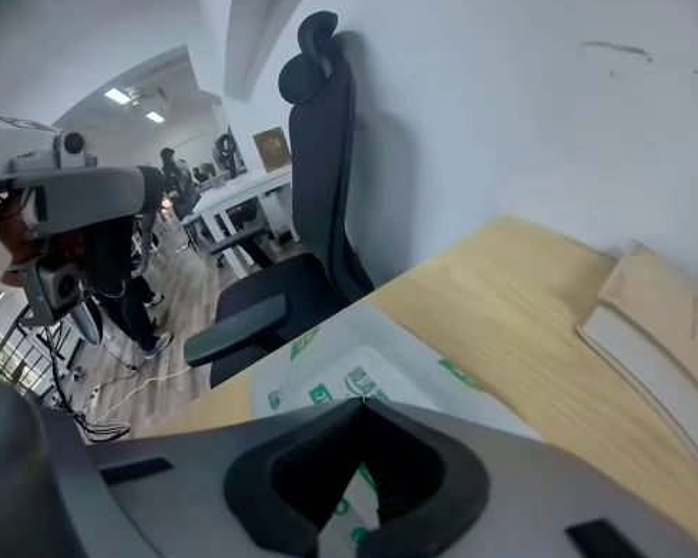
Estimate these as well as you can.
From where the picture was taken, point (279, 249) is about 220 centimeters away.
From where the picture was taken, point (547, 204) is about 23 centimeters away.
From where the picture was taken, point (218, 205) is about 106 centimeters away.
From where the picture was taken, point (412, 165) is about 44 centimeters away.
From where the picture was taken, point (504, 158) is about 26 centimeters away.
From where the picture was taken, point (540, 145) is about 20 centimeters away.
